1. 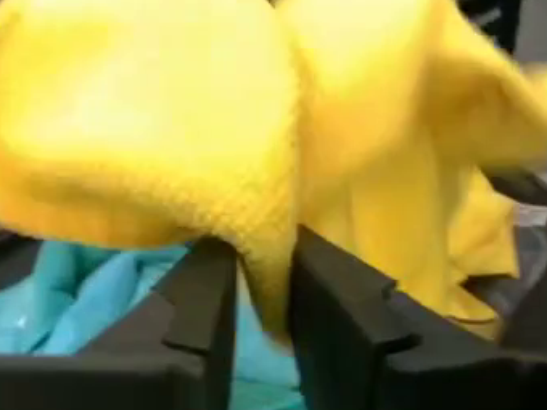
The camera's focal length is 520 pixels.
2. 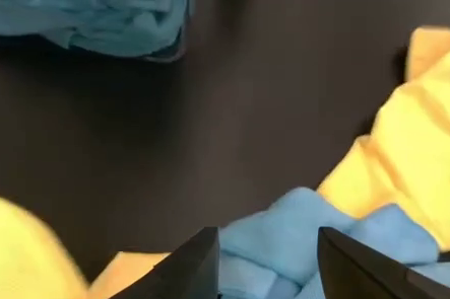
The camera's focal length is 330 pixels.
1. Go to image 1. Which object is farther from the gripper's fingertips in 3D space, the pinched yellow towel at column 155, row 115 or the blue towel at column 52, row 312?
the blue towel
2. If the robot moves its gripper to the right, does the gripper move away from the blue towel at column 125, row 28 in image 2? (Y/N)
Y
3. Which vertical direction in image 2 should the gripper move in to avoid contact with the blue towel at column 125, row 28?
down
